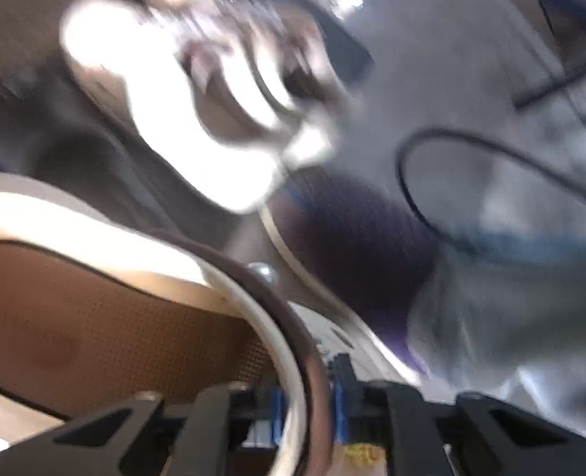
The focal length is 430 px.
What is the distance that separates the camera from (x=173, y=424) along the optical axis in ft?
0.273

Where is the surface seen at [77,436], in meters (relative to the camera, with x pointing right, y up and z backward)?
(-0.044, -0.039, -0.072)

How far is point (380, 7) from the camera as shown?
0.538m

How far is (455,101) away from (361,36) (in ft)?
0.567

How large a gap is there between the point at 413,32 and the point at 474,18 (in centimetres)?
23.1

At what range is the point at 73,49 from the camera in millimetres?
315

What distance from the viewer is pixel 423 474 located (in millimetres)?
60

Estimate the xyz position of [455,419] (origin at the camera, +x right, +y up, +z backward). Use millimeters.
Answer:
(35, -39, -82)

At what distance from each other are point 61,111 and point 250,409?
0.322m

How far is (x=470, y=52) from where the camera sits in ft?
2.068

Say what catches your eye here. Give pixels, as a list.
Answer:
- black cable (523, 159)
- cream clog (50, 311)

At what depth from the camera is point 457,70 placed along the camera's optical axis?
59.0cm

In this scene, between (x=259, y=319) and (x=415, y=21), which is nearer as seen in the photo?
(x=259, y=319)

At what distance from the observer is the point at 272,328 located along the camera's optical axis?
0.121 metres

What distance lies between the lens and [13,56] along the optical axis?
0.305 metres

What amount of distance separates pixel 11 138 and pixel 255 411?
12.56 inches

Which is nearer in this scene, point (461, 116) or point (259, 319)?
point (259, 319)
